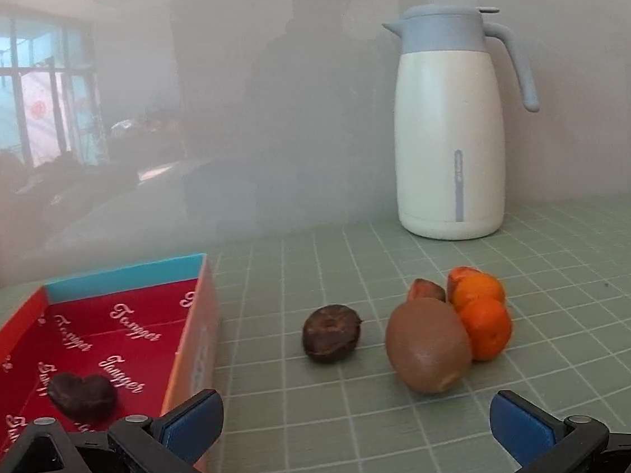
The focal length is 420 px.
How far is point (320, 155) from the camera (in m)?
0.523
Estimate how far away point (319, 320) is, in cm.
28.2
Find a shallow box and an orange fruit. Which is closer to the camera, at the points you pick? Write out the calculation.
Shallow box: pixel (141, 327), depth ≈ 33.4 cm
Orange fruit: pixel (487, 322), depth ≈ 25.0 cm
Depths: 25.0 < 33.4
Closer to the camera: orange fruit
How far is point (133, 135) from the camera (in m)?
0.473
